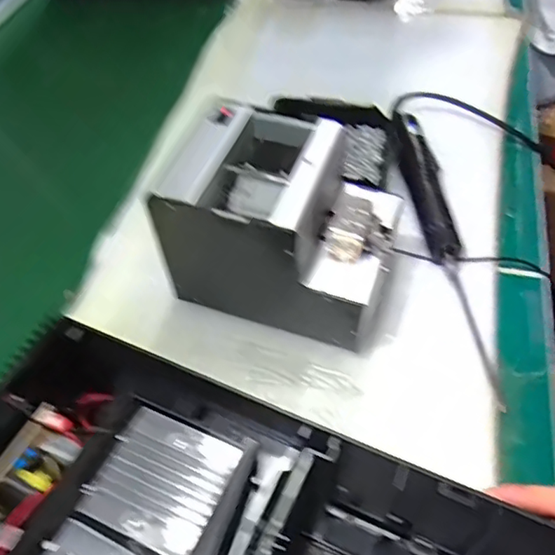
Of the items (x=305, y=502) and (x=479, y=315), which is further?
(x=479, y=315)

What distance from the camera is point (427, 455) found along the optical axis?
438 millimetres

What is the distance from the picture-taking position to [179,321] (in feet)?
1.68

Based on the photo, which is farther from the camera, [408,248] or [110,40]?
[110,40]

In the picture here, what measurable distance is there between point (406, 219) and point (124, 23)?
0.61 meters

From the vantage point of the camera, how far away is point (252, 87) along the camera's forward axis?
64.8 centimetres

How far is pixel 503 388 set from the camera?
1.514 ft

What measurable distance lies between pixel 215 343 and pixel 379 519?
200 millimetres

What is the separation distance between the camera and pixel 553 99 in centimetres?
120.5

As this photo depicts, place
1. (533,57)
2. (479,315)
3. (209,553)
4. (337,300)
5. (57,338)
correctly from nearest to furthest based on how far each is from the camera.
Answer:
(209,553) → (57,338) → (337,300) → (479,315) → (533,57)

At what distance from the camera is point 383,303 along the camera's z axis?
51.5cm

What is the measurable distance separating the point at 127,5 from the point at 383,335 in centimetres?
77.1

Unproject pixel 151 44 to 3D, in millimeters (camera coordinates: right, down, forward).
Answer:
(-192, -355, 847)

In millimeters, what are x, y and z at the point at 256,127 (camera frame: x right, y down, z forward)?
(-19, -132, 489)

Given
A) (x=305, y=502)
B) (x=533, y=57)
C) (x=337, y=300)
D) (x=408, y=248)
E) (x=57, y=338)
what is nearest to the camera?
(x=57, y=338)

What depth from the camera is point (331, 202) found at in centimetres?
49.8

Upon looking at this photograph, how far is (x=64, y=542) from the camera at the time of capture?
313mm

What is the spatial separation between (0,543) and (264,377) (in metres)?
0.22

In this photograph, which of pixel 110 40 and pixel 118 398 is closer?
pixel 118 398

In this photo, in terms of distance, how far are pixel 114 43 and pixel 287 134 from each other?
1.749 ft

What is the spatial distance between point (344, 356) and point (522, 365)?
153 millimetres

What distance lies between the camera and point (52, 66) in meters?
0.86

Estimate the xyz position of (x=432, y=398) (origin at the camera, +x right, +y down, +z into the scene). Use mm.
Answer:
(128, 100, 460)
